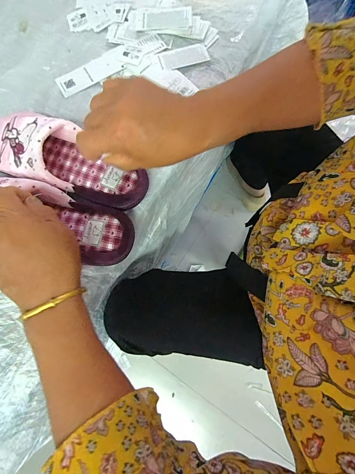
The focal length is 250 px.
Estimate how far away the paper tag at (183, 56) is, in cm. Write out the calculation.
Opposite edges: (159, 63), (207, 51)
Physical size ≈ 8.4 cm
Apparent size = sqrt((207 - 159)^2 + (63 - 51)^2) = 49 px
Depth = focal length * physical size / apparent size = 250 * 8.4 / 49 = 42.9 cm
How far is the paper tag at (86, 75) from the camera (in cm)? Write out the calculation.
Opposite edges: (57, 86), (124, 50)
Physical size ≈ 12.7 cm
Apparent size = sqrt((124 - 57)^2 + (86 - 50)^2) = 76 px
Depth = focal length * physical size / apparent size = 250 * 12.7 / 76 = 41.8 cm
